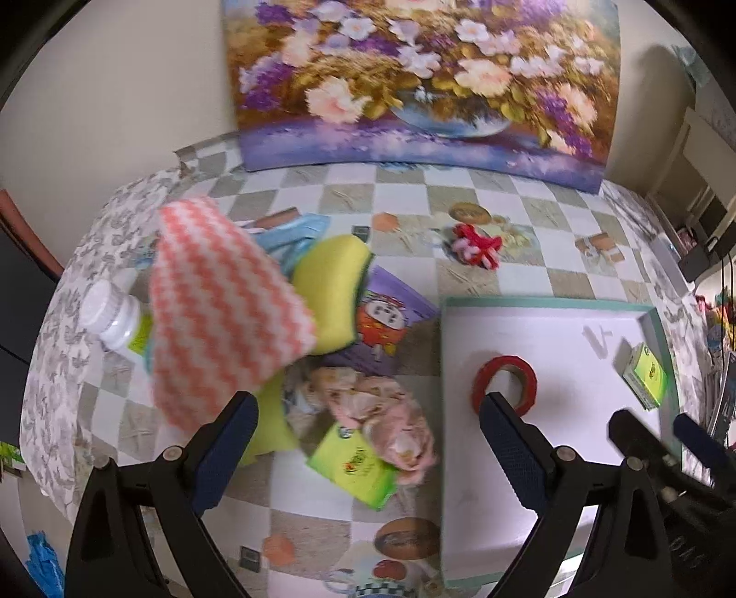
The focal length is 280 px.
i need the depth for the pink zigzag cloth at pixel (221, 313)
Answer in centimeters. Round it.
The camera is 14 centimeters from the pink zigzag cloth at pixel (221, 313).
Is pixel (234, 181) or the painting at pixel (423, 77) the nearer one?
That would be the painting at pixel (423, 77).
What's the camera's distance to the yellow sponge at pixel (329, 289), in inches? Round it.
The yellow sponge at pixel (329, 289) sits about 8 inches away.
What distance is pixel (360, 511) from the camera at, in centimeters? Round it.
Its depth is about 18 centimeters.
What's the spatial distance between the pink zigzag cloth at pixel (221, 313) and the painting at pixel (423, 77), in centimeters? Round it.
37 centimeters or so.
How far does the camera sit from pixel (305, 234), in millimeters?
About 227 millimeters.
